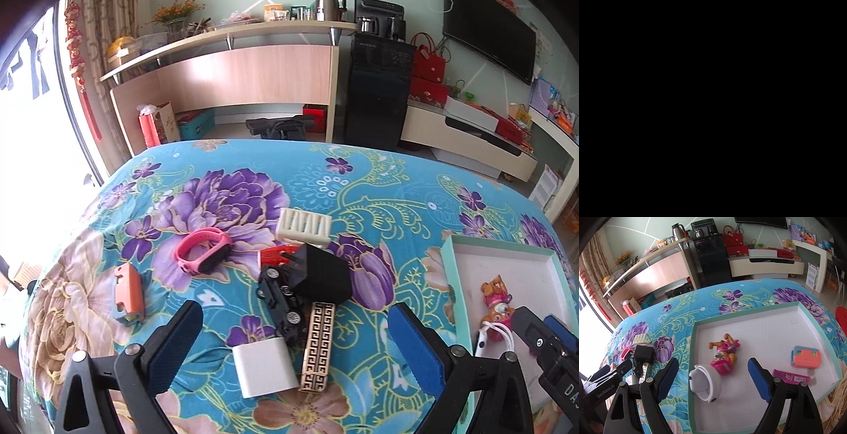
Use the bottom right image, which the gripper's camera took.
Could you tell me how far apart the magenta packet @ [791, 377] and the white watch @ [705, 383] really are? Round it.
14 centimetres.
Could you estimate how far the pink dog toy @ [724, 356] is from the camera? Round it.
16 centimetres.
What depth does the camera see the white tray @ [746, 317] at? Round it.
23 centimetres.
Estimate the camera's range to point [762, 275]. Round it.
116 centimetres.
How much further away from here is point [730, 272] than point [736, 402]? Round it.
97 centimetres.
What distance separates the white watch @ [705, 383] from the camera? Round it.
16 centimetres.
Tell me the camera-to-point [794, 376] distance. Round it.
11 centimetres.
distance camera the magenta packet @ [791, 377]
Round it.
12 centimetres.
